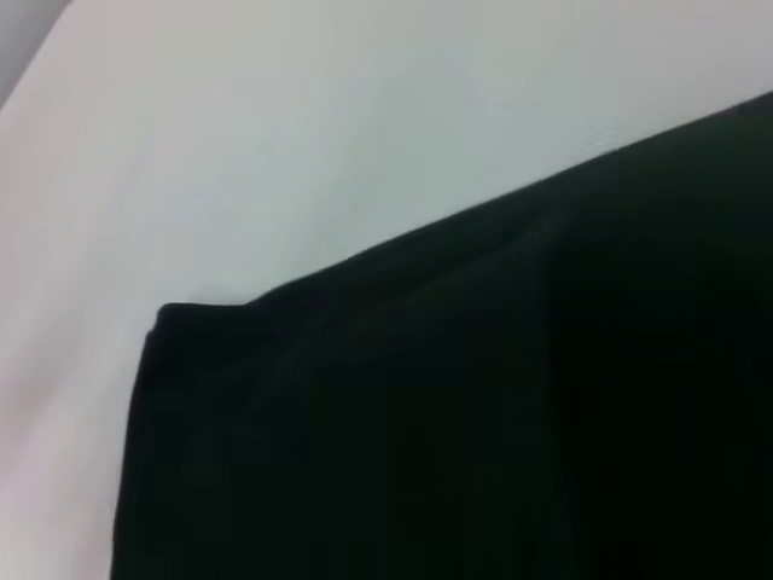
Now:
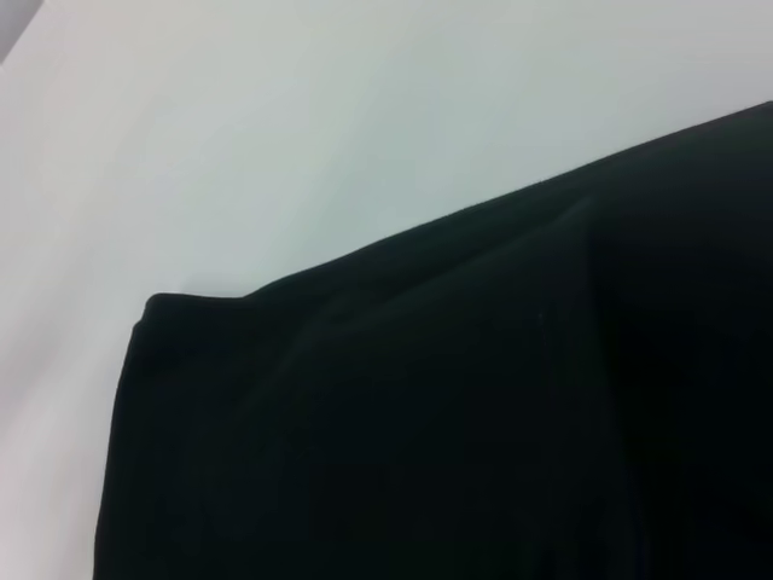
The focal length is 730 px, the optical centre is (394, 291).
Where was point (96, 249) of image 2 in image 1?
[110, 262]
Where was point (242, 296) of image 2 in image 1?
[245, 303]
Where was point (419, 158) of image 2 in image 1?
[409, 168]
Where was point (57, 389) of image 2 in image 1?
[78, 396]
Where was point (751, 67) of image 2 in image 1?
[716, 72]
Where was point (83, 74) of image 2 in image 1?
[94, 92]
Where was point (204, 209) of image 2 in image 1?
[210, 221]
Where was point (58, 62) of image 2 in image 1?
[69, 81]
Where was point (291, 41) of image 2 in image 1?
[288, 57]
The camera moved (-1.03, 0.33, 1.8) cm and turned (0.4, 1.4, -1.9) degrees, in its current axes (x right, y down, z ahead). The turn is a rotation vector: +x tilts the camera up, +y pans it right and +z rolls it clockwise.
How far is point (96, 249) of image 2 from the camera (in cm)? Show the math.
Same point in image 1: (110, 262)
Lens distortion: small
Without the rotation = (110, 262) rotated by (-0.4, -1.4, 1.9) degrees = (90, 257)
Shift in y = 257 − 249 = 8 px, too small to triangulate
Depth by eye ≈ 41.8 cm
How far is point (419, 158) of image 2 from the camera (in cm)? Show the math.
Same point in image 1: (409, 168)
Lens distortion: small
Without the rotation = (409, 168) rotated by (-0.4, -1.4, 1.9) degrees = (395, 174)
Shift in x = 395 − 419 = -24 px
Pixels from centre = 395 − 394 = 1 px
Depth = (focal length × move right − pixels from centre × move ahead) / shift = (730 × (-1.03) − 1 × 1.8) / (-24) = (-751.9 − 1.8) / (-24) = -753.7 / (-24) = 31.4 cm
